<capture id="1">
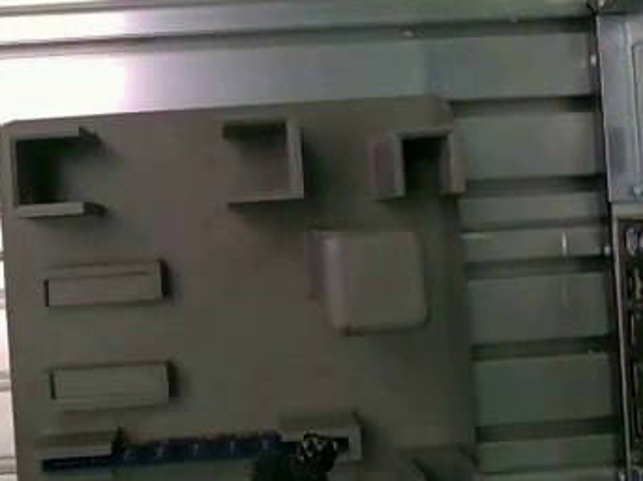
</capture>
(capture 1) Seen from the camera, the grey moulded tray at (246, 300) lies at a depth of 35.1 cm.
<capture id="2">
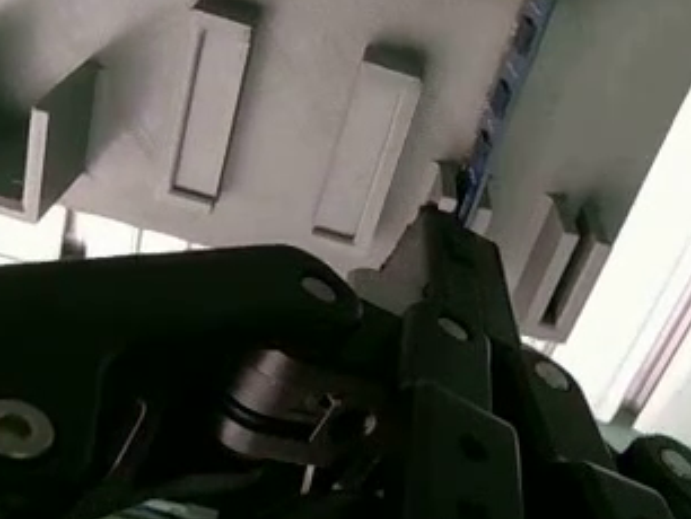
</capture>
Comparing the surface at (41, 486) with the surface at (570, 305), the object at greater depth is the surface at (570, 305).
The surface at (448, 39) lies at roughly 24.9 cm from the camera.
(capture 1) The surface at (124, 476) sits 34.6 cm from the camera.
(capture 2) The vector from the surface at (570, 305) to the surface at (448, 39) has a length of 8.4 cm.
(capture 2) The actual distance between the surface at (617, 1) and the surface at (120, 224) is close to 16.4 cm.
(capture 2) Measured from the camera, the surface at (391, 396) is 10.8 cm away.
